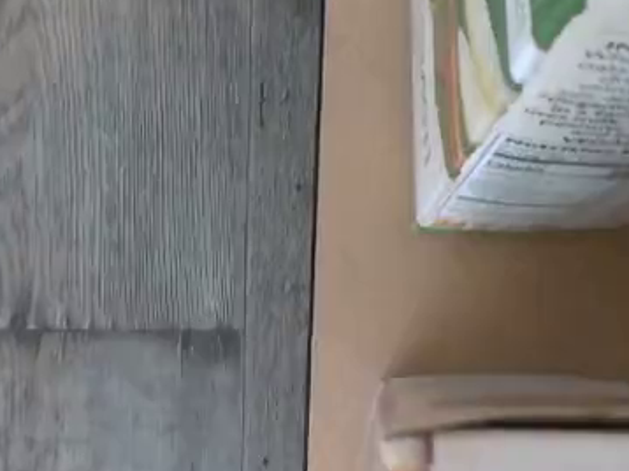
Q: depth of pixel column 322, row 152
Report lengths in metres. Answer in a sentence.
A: The distance from the camera to pixel column 322, row 152 is 0.314 metres.
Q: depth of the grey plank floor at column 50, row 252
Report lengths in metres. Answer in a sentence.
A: The distance from the camera to the grey plank floor at column 50, row 252 is 0.390 metres.
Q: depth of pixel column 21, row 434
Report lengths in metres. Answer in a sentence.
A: The distance from the camera to pixel column 21, row 434 is 0.381 metres.
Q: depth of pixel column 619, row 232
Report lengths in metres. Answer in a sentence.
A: The distance from the camera to pixel column 619, row 232 is 0.307 metres.
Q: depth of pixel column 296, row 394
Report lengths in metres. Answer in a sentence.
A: The distance from the camera to pixel column 296, row 394 is 0.379 metres.
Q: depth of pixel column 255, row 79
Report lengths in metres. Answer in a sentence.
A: The distance from the camera to pixel column 255, row 79 is 0.397 metres.
